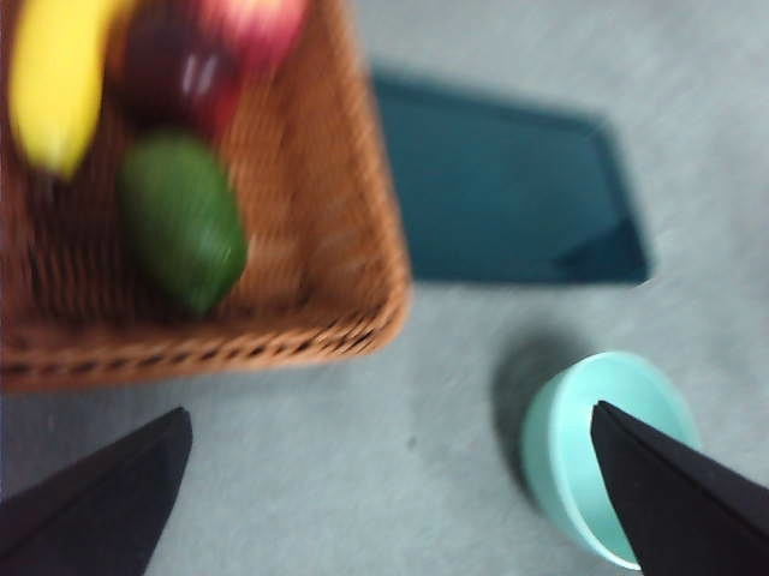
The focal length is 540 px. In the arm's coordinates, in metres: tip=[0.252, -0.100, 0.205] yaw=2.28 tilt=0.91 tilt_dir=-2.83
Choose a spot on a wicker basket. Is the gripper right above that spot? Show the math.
Wicker basket: at (321, 293)
Going straight down, the gripper lands at: (236, 494)
Offset right in the image ≈ 0.027 m
Offset up in the image ≈ 0.101 m
Image right, in the arm's axes = (cos(yaw), sin(yaw)) = (cos(2.28), sin(2.28)) = (-0.651, 0.759)
Image up, in the arm's axes = (-sin(yaw), cos(yaw)) = (-0.759, -0.651)
Move = offset right * image right + offset up * image up = 0.027 * (-0.651, 0.759) + 0.101 * (-0.759, -0.651) = (-0.094, -0.045) m
Target = tip + move = (0.252, -0.100) + (-0.094, -0.045) = (0.158, -0.145) m
Distance to move = sqrt((-0.094)^2 + (-0.045)^2) = 0.104 m
Lined up (within 0.02 m)? 0.104 >= 0.02, so no
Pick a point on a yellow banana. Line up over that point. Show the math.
Yellow banana: at (60, 39)
Going straight down, the gripper lands at: (236, 494)
Offset right in the image ≈ -0.115 m
Offset up in the image ≈ 0.188 m
Image right, in the arm's axes = (cos(yaw), sin(yaw)) = (cos(2.28), sin(2.28)) = (-0.651, 0.759)
Image up, in the arm's axes = (-sin(yaw), cos(yaw)) = (-0.759, -0.651)
Move = offset right * image right + offset up * image up = -0.115 * (-0.651, 0.759) + 0.188 * (-0.759, -0.651) = (-0.068, -0.210) m
Target = tip + move = (0.252, -0.100) + (-0.068, -0.210) = (0.184, -0.310) m
Distance to move = sqrt((-0.068)^2 + (-0.210)^2) = 0.221 m
Already lined up (within 0.02 m)? 0.221 >= 0.02, so no
